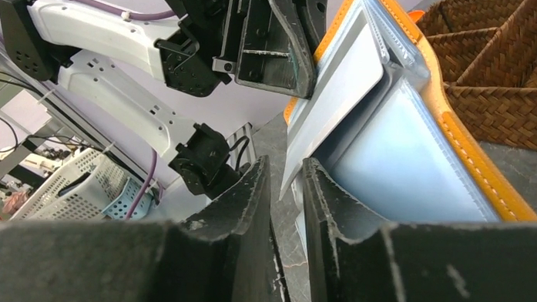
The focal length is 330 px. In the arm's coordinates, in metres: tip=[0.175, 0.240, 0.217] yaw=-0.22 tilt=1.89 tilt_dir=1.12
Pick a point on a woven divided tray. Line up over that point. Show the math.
Woven divided tray: at (528, 60)
Going straight down, the gripper lands: below the picture
Offset right in the picture ≈ 0.206 m
Offset up in the picture ≈ 0.242 m
Picture right, in the arm's axes = (cos(yaw), sin(yaw)) = (cos(-0.22), sin(-0.22)) = (0.976, -0.218)
Picture up, in the arm's axes = (-sin(yaw), cos(yaw)) = (0.218, 0.976)
Move = offset right · picture right + offset up · picture up = 0.206 · (0.976, -0.218) + 0.242 · (0.218, 0.976) = (0.254, 0.191) m
Target = tip + move = (0.175, 0.240) + (0.254, 0.191) = (0.429, 0.431) m
Length of the move = √(0.254² + 0.191²) = 0.318 m
Lined up to begin with (within 0.02 m)? 0.318 ≥ 0.02, so no
